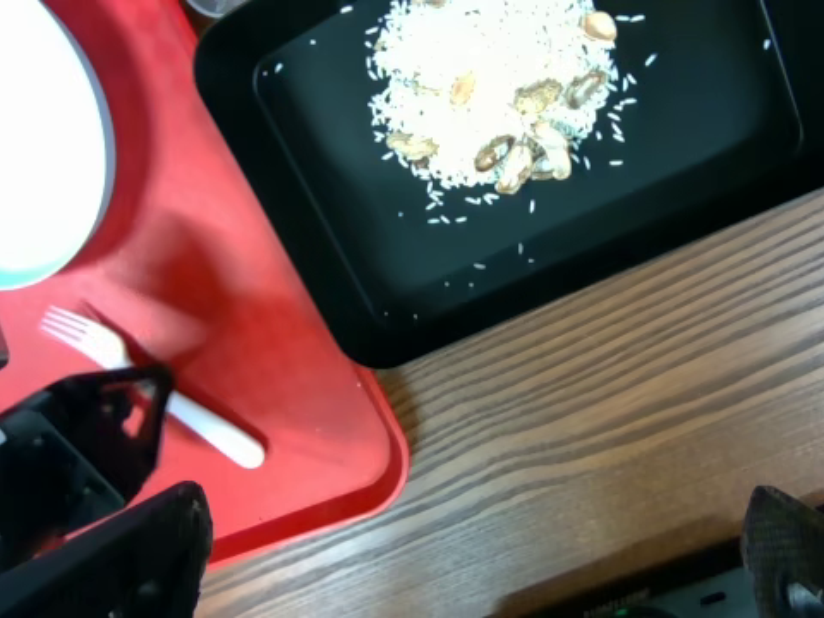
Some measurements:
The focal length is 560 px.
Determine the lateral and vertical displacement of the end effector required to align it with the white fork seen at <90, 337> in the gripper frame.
It's 24.4 centimetres to the left and 9.0 centimetres down.
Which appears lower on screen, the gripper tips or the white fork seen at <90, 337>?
The gripper tips are lower in the photo.
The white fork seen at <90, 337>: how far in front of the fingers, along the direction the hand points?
23.5 centimetres more.
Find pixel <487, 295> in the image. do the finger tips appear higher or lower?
The finger tips are lower in the image.
